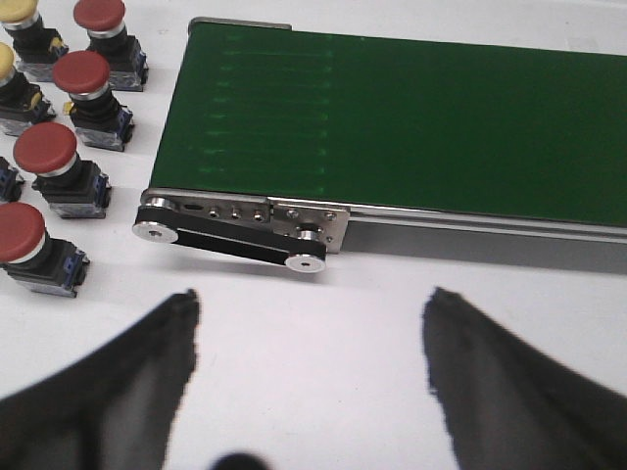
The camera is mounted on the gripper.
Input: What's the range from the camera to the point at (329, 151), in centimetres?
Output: 31.9 cm
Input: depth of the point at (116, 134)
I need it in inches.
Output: 14.8 in
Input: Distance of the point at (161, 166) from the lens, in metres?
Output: 0.308 m
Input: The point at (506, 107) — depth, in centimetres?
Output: 34.1 cm
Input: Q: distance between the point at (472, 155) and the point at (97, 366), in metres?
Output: 0.286 m
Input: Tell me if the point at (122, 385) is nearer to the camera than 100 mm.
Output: Yes
